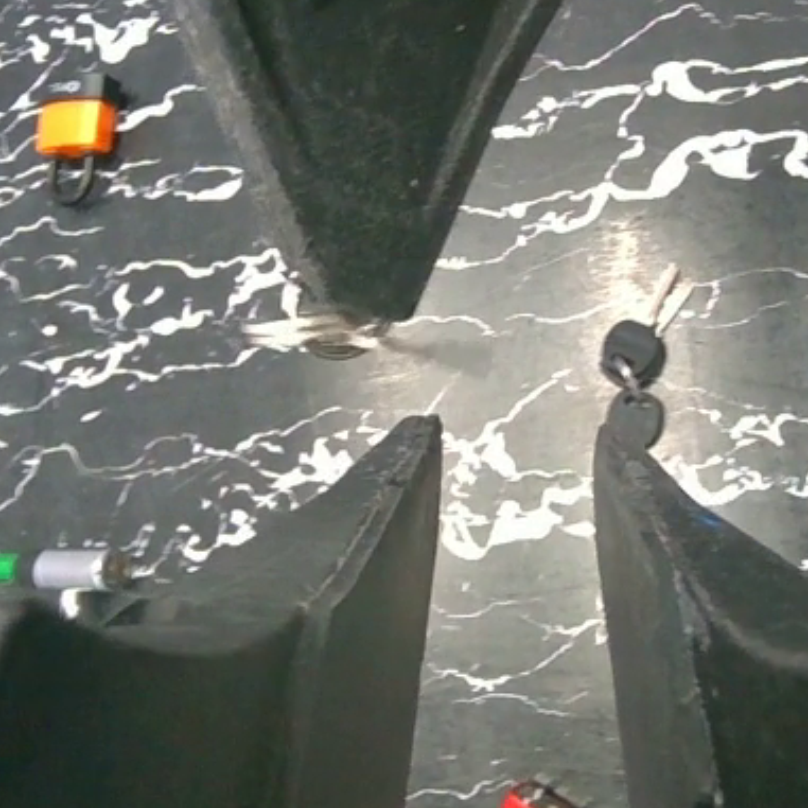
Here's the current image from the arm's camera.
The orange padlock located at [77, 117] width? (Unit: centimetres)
4.2
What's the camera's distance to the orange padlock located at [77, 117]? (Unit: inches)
19.6
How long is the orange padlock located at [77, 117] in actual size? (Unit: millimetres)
72
